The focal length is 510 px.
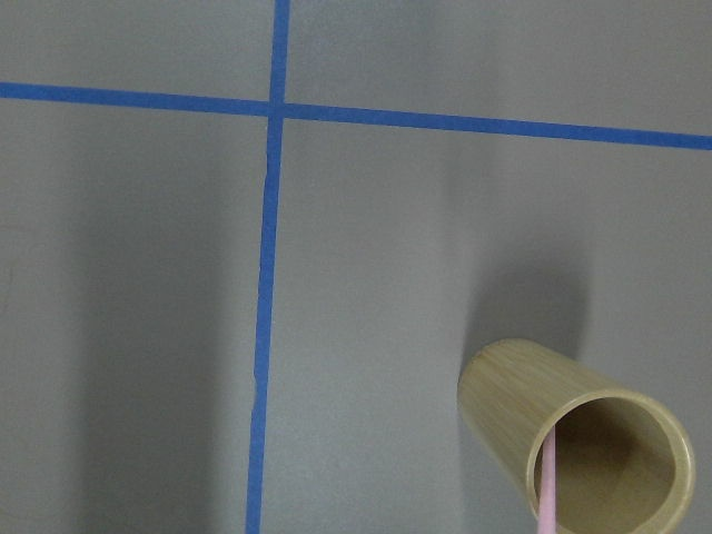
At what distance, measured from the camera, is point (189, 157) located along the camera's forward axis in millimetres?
341

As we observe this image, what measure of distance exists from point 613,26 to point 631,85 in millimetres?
42

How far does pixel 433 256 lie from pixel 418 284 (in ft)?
0.07

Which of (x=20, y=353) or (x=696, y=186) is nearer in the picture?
(x=20, y=353)

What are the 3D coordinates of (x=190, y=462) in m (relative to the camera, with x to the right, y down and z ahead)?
(-0.114, 0.134, 0.351)

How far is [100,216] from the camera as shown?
340 millimetres

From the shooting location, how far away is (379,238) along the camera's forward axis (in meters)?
0.35

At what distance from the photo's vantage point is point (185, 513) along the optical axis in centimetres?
35.2

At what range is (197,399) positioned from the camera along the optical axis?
1.146 feet

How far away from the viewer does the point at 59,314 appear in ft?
1.12

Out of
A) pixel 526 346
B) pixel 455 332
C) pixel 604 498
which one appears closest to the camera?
pixel 604 498

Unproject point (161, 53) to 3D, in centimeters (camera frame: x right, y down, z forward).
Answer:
(-12.8, -13.9, 33.7)

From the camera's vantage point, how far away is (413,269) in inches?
13.95

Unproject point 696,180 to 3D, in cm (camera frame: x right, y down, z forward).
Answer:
(24.1, -6.0, 36.4)

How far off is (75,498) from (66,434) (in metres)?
0.04

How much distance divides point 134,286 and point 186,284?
3.4 centimetres

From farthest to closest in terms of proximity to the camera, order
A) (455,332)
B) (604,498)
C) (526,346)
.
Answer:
(455,332) → (526,346) → (604,498)

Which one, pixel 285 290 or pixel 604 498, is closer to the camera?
pixel 604 498

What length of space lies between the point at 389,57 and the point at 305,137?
7.8 centimetres

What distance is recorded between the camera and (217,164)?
1.125ft

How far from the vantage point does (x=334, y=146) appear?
1.139ft

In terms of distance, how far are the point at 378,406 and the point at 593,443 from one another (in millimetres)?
136

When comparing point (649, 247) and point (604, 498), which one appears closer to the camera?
point (604, 498)
